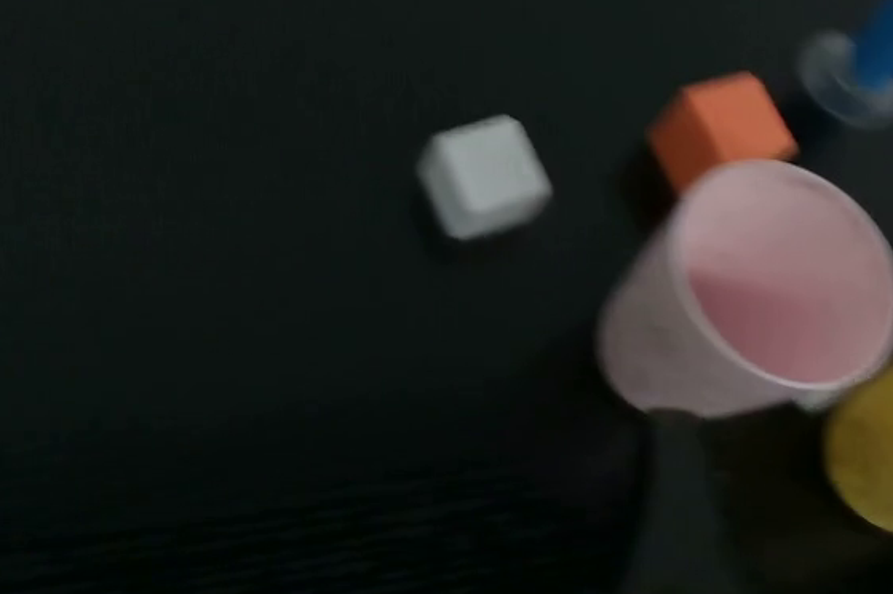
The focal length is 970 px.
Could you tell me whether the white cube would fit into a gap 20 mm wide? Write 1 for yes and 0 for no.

0

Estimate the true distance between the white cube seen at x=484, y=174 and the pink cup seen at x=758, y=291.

109 mm

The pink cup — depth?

348 mm

